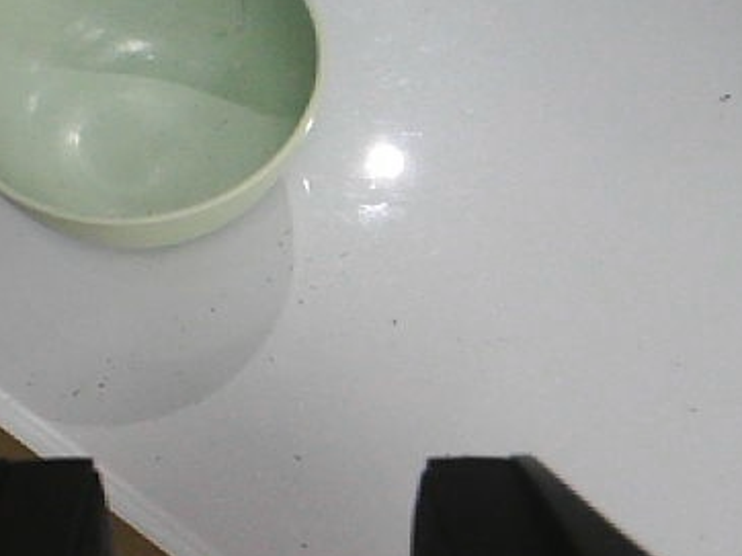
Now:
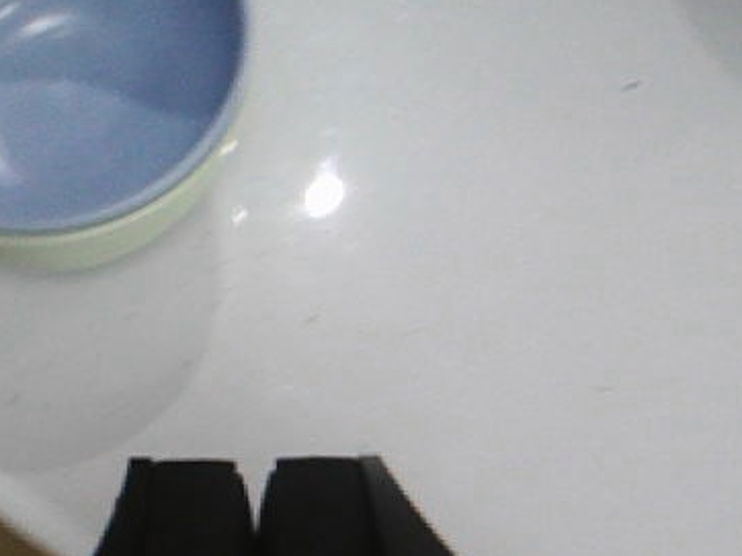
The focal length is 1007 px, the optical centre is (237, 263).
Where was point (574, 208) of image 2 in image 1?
[667, 223]
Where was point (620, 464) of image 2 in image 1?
[700, 489]
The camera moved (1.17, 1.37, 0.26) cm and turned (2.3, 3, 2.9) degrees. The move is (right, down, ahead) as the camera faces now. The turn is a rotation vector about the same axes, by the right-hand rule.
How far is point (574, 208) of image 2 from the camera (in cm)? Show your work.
Match in image 1: (667, 223)
Lens distortion: small
Corrected for the turn = (667, 223) rotated by (-2.3, -3, -2.9) degrees = (604, 244)
Parallax in y = 244 - 208 = 36 px
Pixels from centre = 244 - 263 = -19 px
Depth = (focal length * move down - pixels from centre * move ahead) / parallax = (1007 * 1.37 - (-19) * 0.26) / 36 = (1379.59 - (-4.94)) / 36 = 1384.53 / 36 = 38.5 cm
